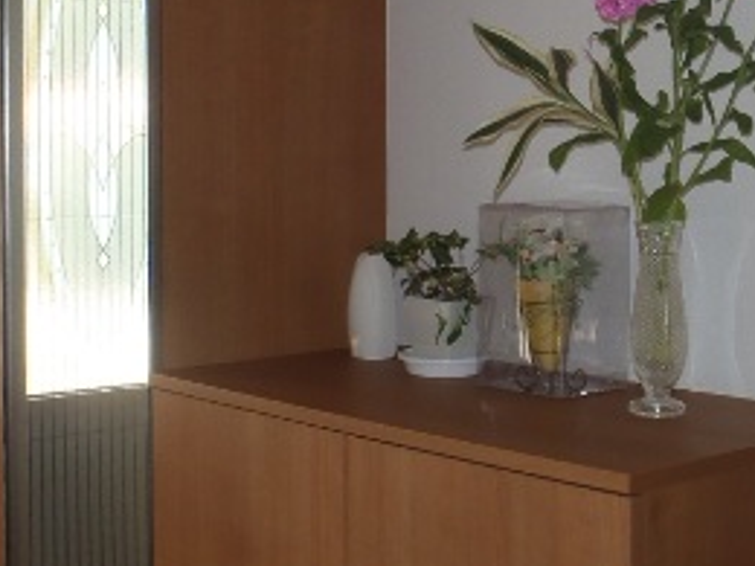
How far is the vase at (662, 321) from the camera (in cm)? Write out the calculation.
Edge pixels: (661, 222), (657, 420)
Actual size: about 23.3 cm
Size in pixels = sqrt((661 - 657)^2 + (420 - 222)^2) = 198 px
Focal length: about 1500 px
Distance = focal length * actual size / size in pixels = 1500 * 23.3 / 198 = 176.5 cm
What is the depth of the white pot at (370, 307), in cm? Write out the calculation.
Edge pixels: (373, 252), (372, 362)
Actual size: about 16.3 cm
Size in pixels = sqrt((373 - 372)^2 + (362 - 252)^2) = 110 px
Distance = focal length * actual size / size in pixels = 1500 * 16.3 / 110 = 222.3 cm
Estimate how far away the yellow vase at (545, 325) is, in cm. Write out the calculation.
Edge pixels: (545, 279), (545, 373)
Actual size: about 12.4 cm
Size in pixels = 373 - 279 = 94 px
Distance = focal length * actual size / size in pixels = 1500 * 12.4 / 94 = 197.9 cm
